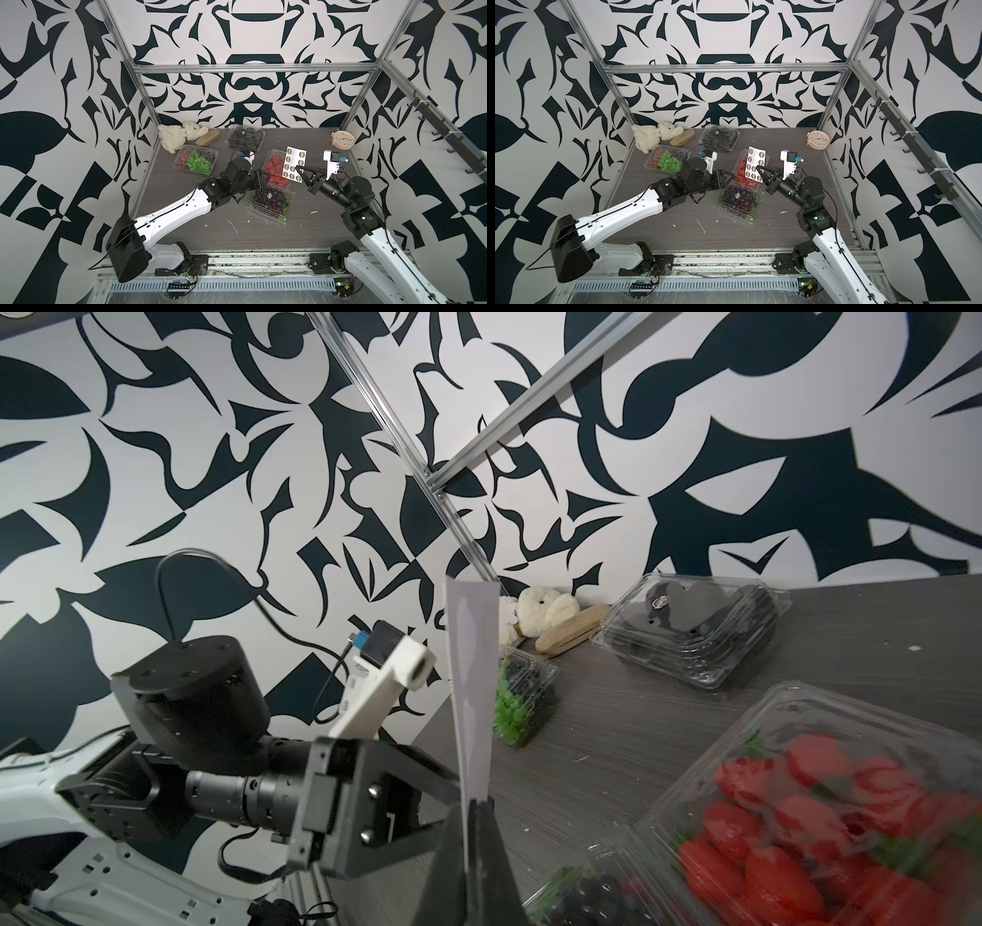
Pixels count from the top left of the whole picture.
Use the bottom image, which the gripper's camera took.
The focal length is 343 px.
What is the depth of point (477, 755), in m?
0.086
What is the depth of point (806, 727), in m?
0.290
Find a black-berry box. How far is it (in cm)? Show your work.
Position in the image: (690, 625)
Edge pixels: (624, 596), (763, 647)
Apparent size = sqrt((763 - 624)^2 + (647 - 596)^2) = 148 px
Real size ≈ 19.5 cm
Depth = focal length * real size / apparent size = 343 * 19.5 / 148 = 45.2 cm
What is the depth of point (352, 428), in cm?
79.5
